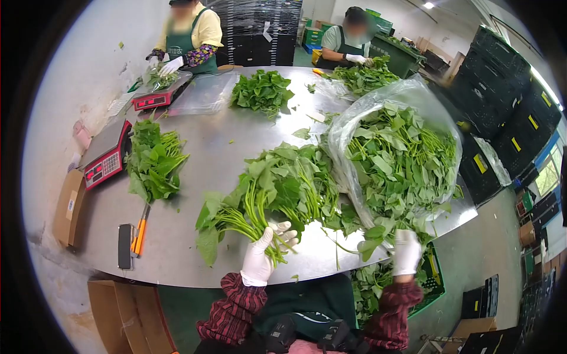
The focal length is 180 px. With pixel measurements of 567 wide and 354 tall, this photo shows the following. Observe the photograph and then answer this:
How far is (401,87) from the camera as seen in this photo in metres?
0.524

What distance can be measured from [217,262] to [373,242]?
0.475 m

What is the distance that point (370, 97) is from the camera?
55.8cm

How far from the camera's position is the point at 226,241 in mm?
464

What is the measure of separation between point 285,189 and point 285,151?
4.31 inches

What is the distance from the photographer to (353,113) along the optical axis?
0.576 meters

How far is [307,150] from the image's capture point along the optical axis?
581mm

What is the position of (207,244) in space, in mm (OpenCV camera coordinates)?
(-194, 124, 333)

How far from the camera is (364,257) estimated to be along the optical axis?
48.4cm

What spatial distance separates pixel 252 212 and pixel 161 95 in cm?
93.7

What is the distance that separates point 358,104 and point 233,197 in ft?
1.643

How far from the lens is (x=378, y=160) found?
497 mm

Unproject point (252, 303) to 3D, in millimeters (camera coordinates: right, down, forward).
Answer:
(-94, 233, 298)

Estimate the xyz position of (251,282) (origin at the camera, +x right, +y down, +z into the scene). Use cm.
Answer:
(-9.3, 18.7, 30.8)

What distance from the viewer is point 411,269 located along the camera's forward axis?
0.308 metres

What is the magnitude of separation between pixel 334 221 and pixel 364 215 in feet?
0.334

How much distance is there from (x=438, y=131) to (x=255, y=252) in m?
0.781

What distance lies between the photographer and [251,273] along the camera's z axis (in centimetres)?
31.5
